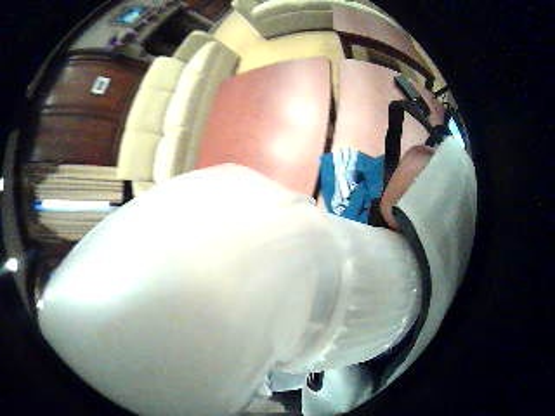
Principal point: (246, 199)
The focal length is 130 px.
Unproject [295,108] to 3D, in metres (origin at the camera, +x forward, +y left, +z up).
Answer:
(0.366, -0.160, 0.294)

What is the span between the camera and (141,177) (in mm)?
1205

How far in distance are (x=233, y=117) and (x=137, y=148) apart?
123.1cm

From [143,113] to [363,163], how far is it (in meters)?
1.768

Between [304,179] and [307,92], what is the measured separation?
0.290 metres

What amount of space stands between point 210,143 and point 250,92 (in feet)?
1.007

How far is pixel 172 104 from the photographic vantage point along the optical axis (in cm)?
106.4

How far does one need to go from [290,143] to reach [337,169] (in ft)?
0.537

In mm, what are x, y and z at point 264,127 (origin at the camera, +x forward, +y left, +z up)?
(445, -66, 258)

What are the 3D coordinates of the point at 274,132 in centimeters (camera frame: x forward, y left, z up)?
(42.0, -9.7, 22.5)

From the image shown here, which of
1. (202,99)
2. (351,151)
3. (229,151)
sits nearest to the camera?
(351,151)

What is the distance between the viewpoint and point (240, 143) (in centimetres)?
51.7

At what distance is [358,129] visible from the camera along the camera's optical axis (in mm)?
264

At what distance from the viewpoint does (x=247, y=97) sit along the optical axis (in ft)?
1.611

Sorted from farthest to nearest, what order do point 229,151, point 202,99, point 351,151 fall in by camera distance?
point 202,99, point 229,151, point 351,151

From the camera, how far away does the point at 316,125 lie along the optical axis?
13.04 inches

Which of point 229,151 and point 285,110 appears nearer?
point 285,110

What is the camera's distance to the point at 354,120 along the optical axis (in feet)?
0.878

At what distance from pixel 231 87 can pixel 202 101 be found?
23.74 inches

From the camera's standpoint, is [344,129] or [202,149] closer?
[344,129]

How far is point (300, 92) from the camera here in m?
0.348

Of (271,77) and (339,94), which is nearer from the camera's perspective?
(339,94)

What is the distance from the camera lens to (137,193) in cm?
94.5
